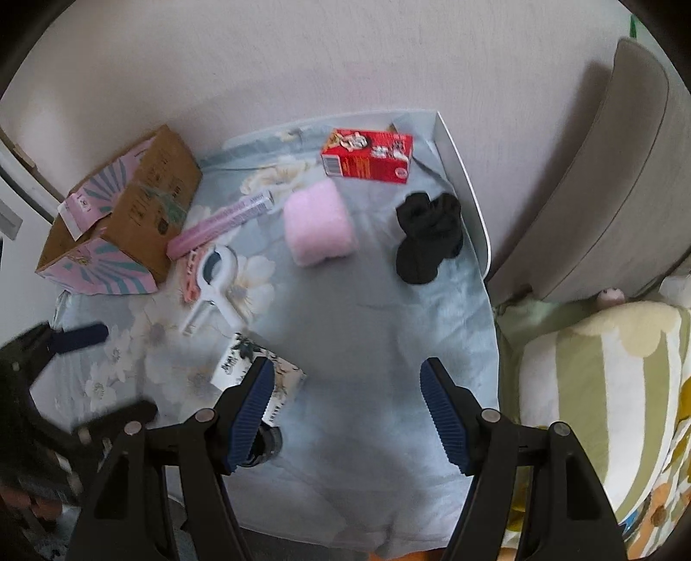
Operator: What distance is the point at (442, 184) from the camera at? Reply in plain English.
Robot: From the viewpoint of this photo, the point at (442, 184) is 235 millimetres away.
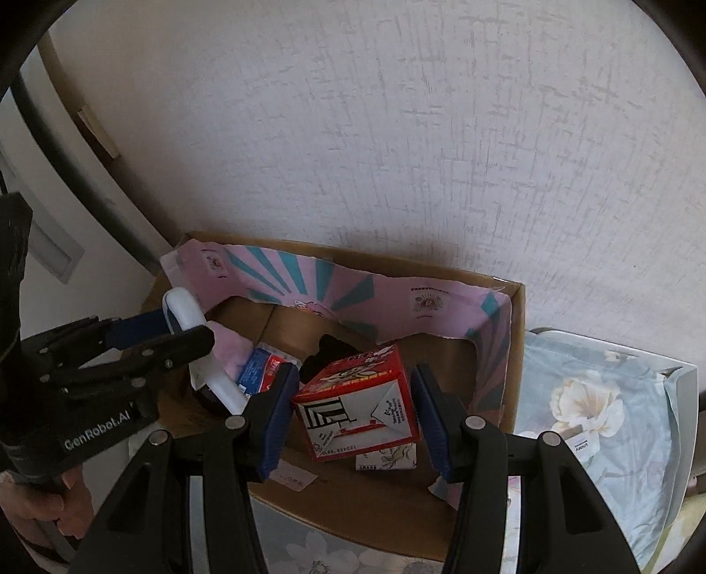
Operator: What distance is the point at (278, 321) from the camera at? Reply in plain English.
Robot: From the viewpoint of this photo, the point at (278, 321) is 265 millimetres away.
